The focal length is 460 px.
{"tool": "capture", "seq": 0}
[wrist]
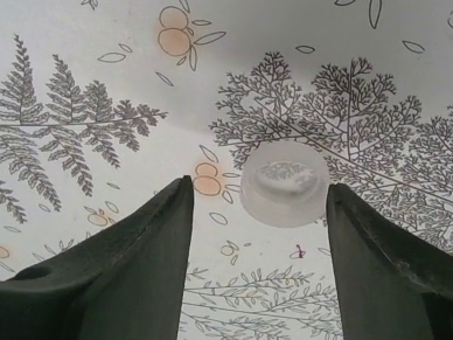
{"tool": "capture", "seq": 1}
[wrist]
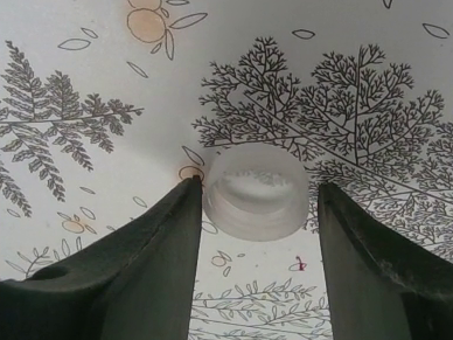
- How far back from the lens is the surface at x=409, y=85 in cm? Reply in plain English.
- The picture puts the surface at x=409, y=85 at a depth of 12.0 cm.
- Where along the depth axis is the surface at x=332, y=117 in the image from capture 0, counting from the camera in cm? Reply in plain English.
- Relative to the camera, the surface at x=332, y=117 in the image from capture 0 sits at a depth of 15.4 cm.
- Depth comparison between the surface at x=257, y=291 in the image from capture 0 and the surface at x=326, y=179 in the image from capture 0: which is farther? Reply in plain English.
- When the surface at x=257, y=291 in the image from capture 0 and the surface at x=326, y=179 in the image from capture 0 are compared by camera distance, the farther is the surface at x=257, y=291 in the image from capture 0.
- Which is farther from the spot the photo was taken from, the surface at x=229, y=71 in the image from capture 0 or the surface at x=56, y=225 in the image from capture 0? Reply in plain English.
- Of the surface at x=229, y=71 in the image from capture 0 and the surface at x=56, y=225 in the image from capture 0, the more distant from the viewpoint is the surface at x=56, y=225 in the image from capture 0.
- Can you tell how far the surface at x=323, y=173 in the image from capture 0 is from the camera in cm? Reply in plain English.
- The distance between the lens and the surface at x=323, y=173 in the image from capture 0 is 17.0 cm.
